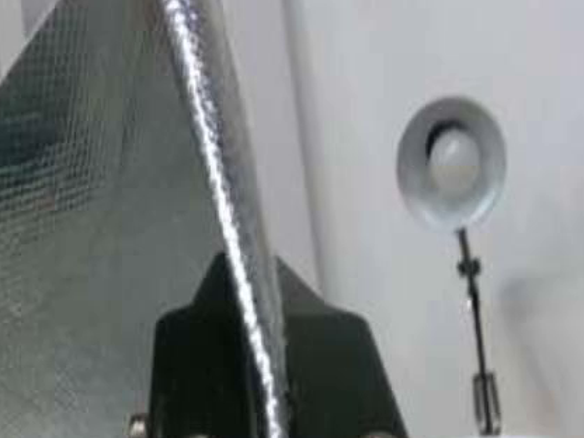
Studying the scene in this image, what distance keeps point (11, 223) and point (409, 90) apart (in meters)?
1.158

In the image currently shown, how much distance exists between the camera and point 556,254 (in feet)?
3.352

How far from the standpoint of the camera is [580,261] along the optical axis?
0.989m

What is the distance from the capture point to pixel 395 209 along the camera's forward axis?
1.322 meters

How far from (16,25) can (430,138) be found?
917 mm

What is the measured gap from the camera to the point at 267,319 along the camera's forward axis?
110 mm

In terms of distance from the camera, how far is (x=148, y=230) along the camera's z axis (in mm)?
158

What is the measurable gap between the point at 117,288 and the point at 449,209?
700mm

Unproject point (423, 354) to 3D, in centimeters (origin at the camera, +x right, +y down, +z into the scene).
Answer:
(23.5, 18.9, 128.8)

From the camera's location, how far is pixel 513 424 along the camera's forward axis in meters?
1.124

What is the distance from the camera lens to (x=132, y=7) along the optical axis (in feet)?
0.479

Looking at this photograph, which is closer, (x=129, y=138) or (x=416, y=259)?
(x=129, y=138)

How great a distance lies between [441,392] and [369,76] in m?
0.463

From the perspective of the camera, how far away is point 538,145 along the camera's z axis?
3.393 feet

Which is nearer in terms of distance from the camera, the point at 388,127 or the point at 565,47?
the point at 565,47

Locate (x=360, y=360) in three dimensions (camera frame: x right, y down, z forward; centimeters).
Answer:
(1.1, 1.8, 11.5)

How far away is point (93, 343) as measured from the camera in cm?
16.3

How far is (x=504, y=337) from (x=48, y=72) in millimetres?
1053

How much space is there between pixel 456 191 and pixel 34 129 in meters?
0.705

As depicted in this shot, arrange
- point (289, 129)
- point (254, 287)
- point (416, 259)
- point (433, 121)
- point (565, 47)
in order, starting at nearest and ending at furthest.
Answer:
point (254, 287) → point (433, 121) → point (565, 47) → point (416, 259) → point (289, 129)

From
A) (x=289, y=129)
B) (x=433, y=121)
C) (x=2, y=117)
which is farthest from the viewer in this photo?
(x=289, y=129)

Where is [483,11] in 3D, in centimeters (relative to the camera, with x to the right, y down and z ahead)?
(28.9, -23.8, 111.9)

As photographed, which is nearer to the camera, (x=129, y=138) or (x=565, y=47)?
(x=129, y=138)
